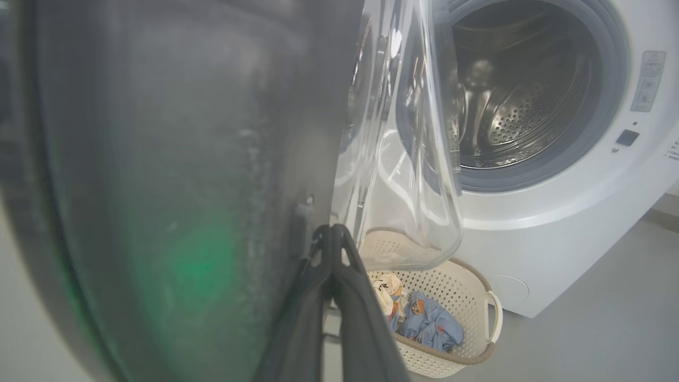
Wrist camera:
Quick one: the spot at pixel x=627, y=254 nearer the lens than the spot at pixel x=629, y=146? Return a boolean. false
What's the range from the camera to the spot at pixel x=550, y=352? 53.9 centimeters
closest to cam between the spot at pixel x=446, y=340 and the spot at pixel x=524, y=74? the spot at pixel x=524, y=74
